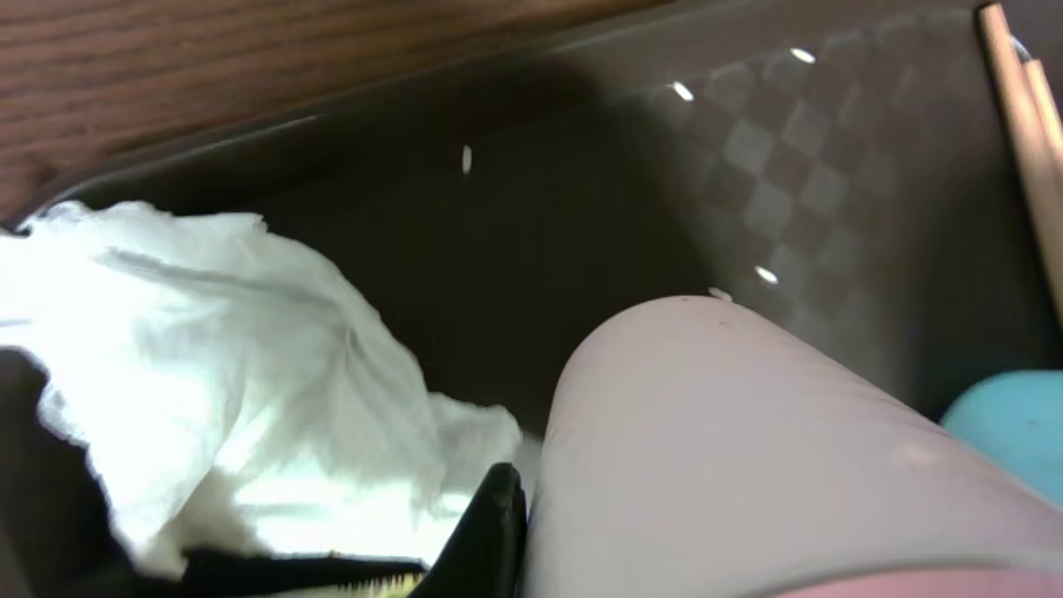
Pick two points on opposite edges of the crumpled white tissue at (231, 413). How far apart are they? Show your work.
Real size ~ 10.0 cm
Edges: (22, 236), (406, 561)
Size in the image = sqrt((406 - 22)**2 + (561 - 236)**2) = 503 px
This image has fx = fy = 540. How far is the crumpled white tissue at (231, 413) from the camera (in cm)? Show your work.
Depth = focal length * real size / size in the image = 540 * 10.0 / 503 = 10.7 cm
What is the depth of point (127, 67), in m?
0.13
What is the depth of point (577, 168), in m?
0.14
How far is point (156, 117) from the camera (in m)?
0.13
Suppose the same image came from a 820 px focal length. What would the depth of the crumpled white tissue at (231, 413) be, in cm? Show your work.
Depth = focal length * real size / size in the image = 820 * 10.0 / 503 = 16.3 cm
